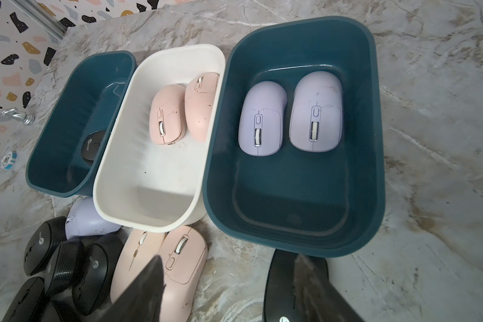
depth at the lone black mouse at <285, 300> ... 0.190 metres
Cam view up-or-down from the tool axis for the lone black mouse at <285, 300> ... down
the lone black mouse at <285, 300> side-to-side offset from the jaws ... right by 0.052 metres
